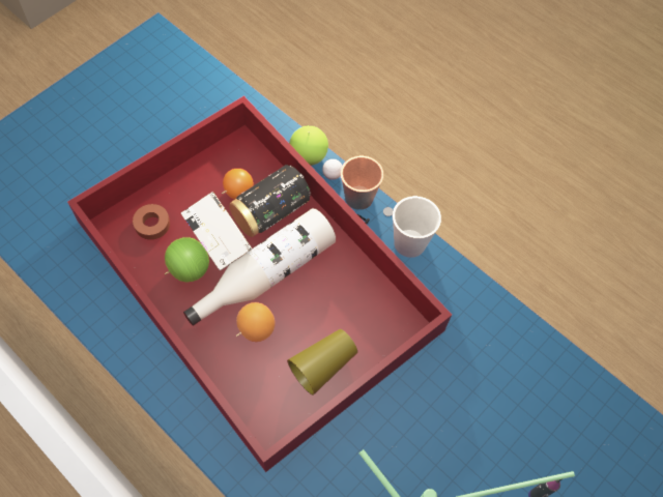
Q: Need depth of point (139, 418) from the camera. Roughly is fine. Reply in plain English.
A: It's about 2.0 m away.
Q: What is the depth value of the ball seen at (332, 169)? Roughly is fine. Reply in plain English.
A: Estimated at 1.5 m.
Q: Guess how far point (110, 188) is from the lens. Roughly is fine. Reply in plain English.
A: About 1.4 m from the camera.
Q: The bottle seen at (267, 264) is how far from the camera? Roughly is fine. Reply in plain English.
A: Roughly 1.3 m.
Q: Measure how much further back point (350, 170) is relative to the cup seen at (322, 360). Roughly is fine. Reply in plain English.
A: 0.2 m behind.
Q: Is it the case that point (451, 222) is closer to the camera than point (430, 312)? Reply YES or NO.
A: NO
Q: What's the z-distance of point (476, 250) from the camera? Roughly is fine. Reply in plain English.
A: Looks like 2.3 m.
